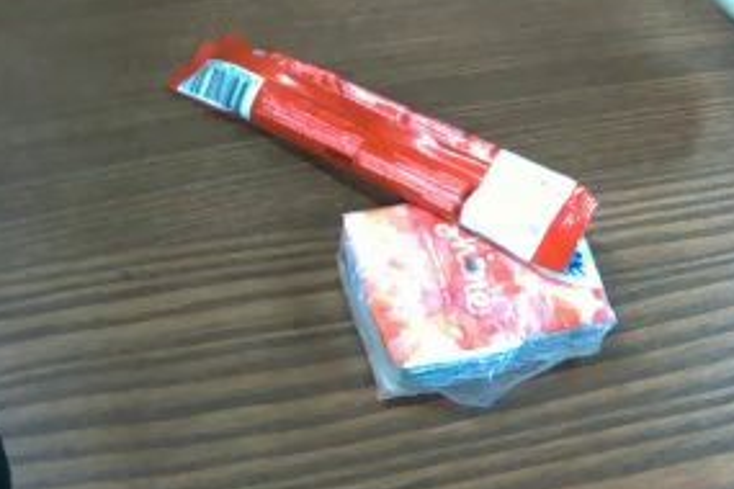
Operator: Can you estimate how wide the red-and-white packet located at x=480, y=186 actually is, in metres? Leave out the unit.
Robot: 0.026
